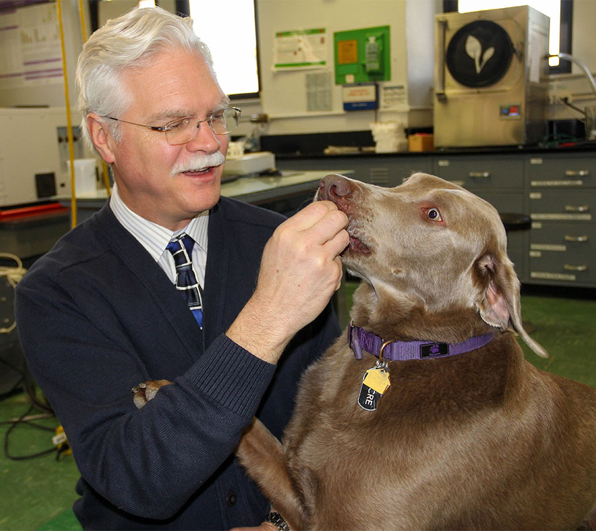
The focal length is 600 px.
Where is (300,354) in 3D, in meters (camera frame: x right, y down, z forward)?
(0.01, 0.23, 1.51)

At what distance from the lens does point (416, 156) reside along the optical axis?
16.3 ft

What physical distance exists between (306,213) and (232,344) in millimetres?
258

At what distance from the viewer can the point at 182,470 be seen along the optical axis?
3.20 feet

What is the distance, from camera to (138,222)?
1381mm

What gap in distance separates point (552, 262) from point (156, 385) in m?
4.07

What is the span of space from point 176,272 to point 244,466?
46 centimetres

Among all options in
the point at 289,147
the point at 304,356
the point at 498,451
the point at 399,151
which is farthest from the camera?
the point at 289,147

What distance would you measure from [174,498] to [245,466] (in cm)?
29

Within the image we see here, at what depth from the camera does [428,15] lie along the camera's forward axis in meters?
5.76

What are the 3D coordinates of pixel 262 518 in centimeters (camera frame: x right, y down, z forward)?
(-8, 58, 136)

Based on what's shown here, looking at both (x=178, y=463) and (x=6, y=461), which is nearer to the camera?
(x=178, y=463)

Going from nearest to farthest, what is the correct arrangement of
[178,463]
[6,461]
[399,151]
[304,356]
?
1. [178,463]
2. [304,356]
3. [6,461]
4. [399,151]

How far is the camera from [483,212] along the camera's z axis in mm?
1365

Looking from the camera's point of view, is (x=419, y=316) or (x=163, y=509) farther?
(x=419, y=316)

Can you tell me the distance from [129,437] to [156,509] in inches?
5.6

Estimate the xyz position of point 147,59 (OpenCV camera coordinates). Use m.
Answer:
(-0.32, -0.44, 1.28)

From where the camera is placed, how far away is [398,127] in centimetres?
533

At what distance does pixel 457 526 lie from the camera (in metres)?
1.18

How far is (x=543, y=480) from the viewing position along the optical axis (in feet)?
4.04

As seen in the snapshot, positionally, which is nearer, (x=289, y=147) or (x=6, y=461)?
(x=6, y=461)

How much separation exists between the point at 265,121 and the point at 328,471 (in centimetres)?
529

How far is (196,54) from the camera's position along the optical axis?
1332mm
